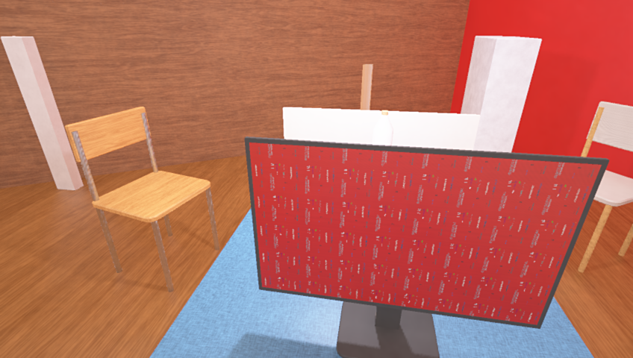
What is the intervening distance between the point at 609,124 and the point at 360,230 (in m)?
2.133

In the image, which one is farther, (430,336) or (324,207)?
(430,336)

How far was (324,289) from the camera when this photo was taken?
73.4 centimetres

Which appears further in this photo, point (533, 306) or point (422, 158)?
point (533, 306)

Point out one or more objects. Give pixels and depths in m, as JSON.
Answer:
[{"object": "monitor", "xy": [415, 234], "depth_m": 0.632}]

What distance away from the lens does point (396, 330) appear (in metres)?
0.756

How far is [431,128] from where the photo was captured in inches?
63.89

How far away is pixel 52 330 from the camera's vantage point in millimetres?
1495

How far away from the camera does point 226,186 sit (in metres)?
2.832

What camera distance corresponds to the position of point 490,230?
60.0 centimetres

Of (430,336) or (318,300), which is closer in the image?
(430,336)

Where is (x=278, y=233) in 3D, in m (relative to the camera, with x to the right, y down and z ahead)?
(-0.079, 0.114, 0.691)

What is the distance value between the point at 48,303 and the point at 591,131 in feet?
10.467

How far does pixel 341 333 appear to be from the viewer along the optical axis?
0.747 metres

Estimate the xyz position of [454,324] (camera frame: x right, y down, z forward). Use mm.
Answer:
(331, 348, 784)

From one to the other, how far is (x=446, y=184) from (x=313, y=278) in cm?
35.0

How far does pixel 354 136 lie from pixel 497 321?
115.7 cm

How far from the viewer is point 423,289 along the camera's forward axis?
68.3cm
